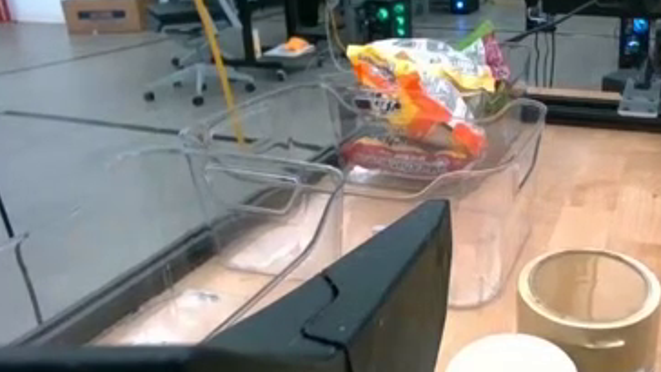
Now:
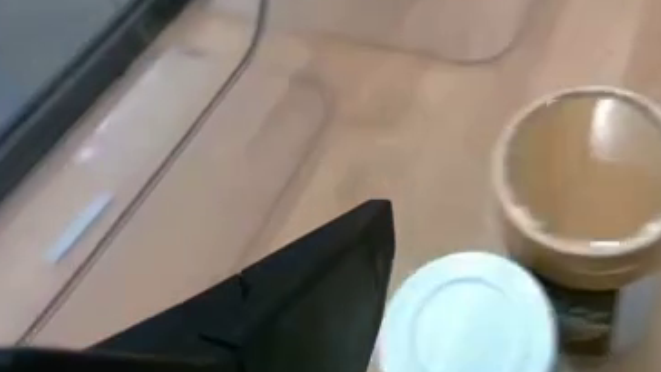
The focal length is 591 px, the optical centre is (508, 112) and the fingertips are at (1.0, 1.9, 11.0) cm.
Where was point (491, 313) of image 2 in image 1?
[529, 363]
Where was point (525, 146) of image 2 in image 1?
[542, 274]
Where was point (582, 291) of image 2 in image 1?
out of view
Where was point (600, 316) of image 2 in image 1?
out of view
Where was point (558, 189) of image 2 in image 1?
[567, 298]
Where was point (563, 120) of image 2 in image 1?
[568, 263]
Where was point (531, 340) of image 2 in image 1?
out of view
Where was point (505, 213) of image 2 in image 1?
[532, 309]
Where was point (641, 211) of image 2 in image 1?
[626, 311]
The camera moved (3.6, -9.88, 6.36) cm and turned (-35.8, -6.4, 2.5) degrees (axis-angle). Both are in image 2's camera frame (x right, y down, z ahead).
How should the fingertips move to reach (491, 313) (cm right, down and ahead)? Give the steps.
Match in image 1: (529, 363)
Lens distortion: small
Without the rotation = (529, 363) rotated by (35.8, 6.4, -2.5) degrees = (597, -24)
Shift in y = -24 - 313 = -337 px
Pixels from centre = -24 - 112 = -136 px
Depth = (focal length · move down - pixels from centre · move ahead) / shift = (591 · (-9.88) - (-136) · 6.36) / (-337) = (-5839.08 - (-864.96)) / (-337) = -4974.12 / (-337) = 14.8 cm
Right of the camera = (x - centre x) · depth / focal length = (491 - 508) · 14.8 / 591 = -0.4 cm
Down from the camera = (y - centre y) · depth / focal length = (313 - 112) · 14.8 / 591 = 5.0 cm
Offset = (right, down, depth) - fingertips = (-0.4, 5.0, 14.8) - (1.0, 1.9, 11.0) = (-1.4, 3.1, 3.8) cm
Between the fingers? no
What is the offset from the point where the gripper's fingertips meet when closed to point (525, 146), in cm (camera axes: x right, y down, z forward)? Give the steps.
Match in image 1: (542, 274)
Lens distortion: small
Without the rotation = (542, 274) rotated by (35.8, 6.4, -2.5) degrees = (612, -113)
Shift in y = -113 - 146 = -259 px
Pixels from centre = -113 - 112 = -225 px
Depth = (focal length · move down - pixels from centre · move ahead) / shift = (591 · (-9.88) - (-225) · 6.36) / (-259) = (-5839.08 - (-1431)) / (-259) = -4408.08 / (-259) = 17.0 cm
Right of the camera = (x - centre x) · depth / focal length = (525 - 508) · 17.0 / 591 = 0.5 cm
Down from the camera = (y - centre y) · depth / focal length = (146 - 112) · 17.0 / 591 = 1.0 cm
Offset = (right, down, depth) - fingertips = (0.5, 1.0, 17.0) - (1.0, 1.9, 11.0) = (-0.5, -0.9, 6.0) cm
Between the fingers? no
